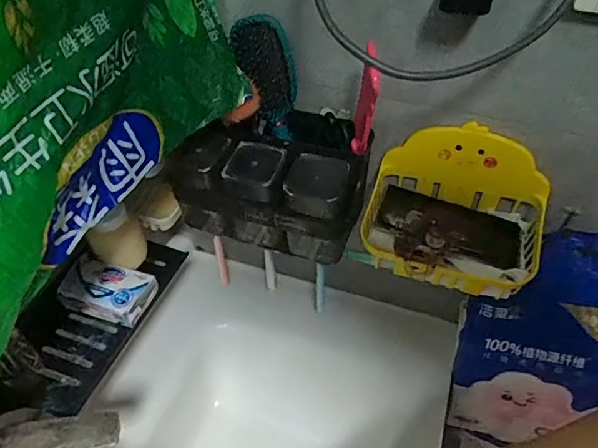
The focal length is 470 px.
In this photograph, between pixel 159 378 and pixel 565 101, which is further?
pixel 159 378

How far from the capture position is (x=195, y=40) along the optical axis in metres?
0.443

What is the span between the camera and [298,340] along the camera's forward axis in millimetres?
760

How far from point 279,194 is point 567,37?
12.00 inches

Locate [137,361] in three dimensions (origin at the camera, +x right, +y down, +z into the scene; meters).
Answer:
(-0.257, 0.219, 0.749)

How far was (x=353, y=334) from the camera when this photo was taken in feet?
2.441

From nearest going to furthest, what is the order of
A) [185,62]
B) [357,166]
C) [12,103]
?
[12,103], [185,62], [357,166]

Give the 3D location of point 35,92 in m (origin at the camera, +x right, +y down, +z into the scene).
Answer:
(-0.171, -0.086, 0.306)

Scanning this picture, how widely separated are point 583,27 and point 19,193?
46.7 centimetres

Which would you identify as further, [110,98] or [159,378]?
[159,378]

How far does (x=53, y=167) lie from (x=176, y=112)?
0.535 ft

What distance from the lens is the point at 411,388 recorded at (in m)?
0.715

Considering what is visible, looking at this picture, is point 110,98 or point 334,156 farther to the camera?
point 334,156

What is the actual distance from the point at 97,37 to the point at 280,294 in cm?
50.9

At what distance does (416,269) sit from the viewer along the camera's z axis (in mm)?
516

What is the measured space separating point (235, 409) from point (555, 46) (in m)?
0.657

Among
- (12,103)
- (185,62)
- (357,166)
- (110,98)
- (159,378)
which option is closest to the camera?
(12,103)

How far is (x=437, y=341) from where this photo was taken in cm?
72.3

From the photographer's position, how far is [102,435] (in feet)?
1.529

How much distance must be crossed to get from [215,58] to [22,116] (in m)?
0.205

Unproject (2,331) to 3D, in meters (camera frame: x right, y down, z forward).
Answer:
(-0.199, 0.072, 0.317)

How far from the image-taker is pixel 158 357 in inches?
29.82

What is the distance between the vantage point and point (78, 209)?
371 millimetres
